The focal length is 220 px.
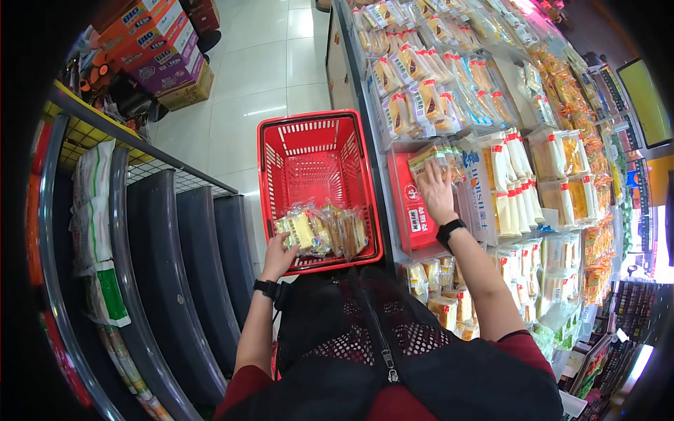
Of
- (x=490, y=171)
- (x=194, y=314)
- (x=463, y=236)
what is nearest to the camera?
(x=463, y=236)

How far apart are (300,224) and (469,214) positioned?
1.585 ft

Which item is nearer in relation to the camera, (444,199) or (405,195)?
(444,199)

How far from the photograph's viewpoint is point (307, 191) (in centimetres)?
86.3

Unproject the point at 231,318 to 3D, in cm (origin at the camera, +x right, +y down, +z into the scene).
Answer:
(-56.5, 45.4, 79.6)

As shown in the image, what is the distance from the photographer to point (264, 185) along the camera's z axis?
589 mm

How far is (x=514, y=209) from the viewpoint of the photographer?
1.458 ft

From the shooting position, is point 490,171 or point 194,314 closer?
point 490,171

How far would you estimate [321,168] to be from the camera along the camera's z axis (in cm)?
86.2

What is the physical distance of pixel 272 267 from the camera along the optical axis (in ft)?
1.46

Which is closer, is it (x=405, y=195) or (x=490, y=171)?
(x=490, y=171)

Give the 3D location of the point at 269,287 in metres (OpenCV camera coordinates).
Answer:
(-0.179, 0.143, 0.415)

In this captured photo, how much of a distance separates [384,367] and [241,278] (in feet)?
3.79

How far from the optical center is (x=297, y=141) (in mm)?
749

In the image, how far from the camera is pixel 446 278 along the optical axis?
1.721 feet

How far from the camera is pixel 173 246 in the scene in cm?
51.4

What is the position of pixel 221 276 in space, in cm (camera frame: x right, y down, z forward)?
(-60.3, 26.0, 81.6)

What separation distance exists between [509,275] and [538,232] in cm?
19.0

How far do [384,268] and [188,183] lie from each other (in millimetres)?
869

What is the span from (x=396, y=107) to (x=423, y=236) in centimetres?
36.8

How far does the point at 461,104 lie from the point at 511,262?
17.21 inches

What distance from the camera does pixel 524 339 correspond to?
183 millimetres

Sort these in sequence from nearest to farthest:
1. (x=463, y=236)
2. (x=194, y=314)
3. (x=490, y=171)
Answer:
(x=463, y=236), (x=490, y=171), (x=194, y=314)
